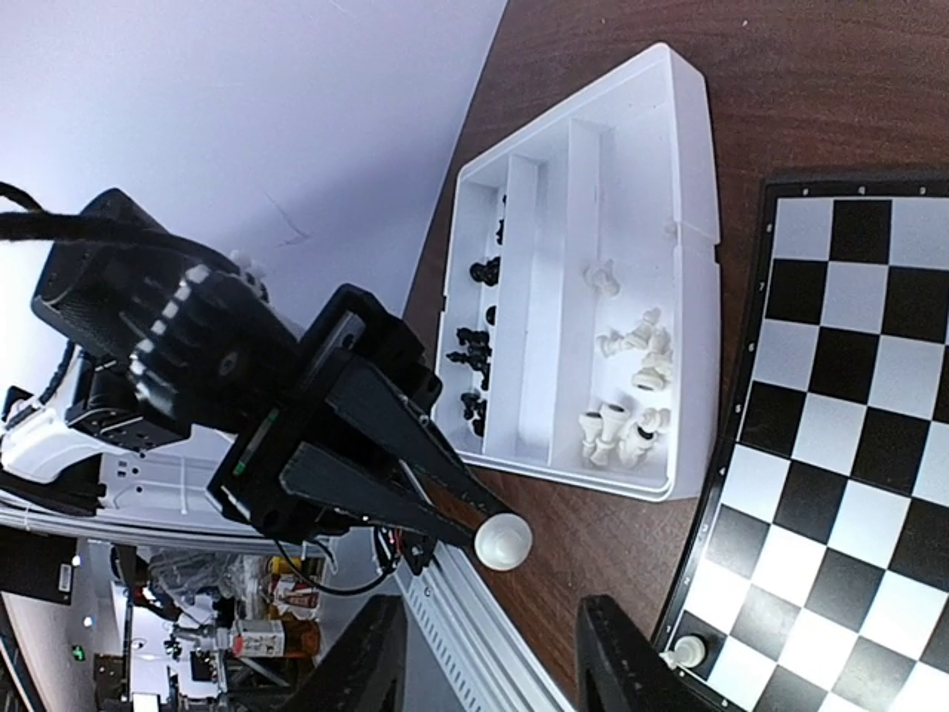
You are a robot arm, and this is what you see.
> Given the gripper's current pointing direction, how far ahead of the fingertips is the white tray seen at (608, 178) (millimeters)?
318 mm.
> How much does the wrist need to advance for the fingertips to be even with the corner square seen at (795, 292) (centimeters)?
Roughly 14.3 cm.
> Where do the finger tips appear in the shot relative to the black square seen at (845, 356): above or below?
The finger tips appear below the black square seen at (845, 356) in the shot.
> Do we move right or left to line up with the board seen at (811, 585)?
Easy: right.
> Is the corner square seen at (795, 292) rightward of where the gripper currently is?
yes
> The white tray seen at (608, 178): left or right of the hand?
Hmm, right.
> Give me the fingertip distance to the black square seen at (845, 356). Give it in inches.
It measures 7.6 in.
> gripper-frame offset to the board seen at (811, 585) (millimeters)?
The gripper should go 147 mm to the right, 81 mm down and 58 mm forward.
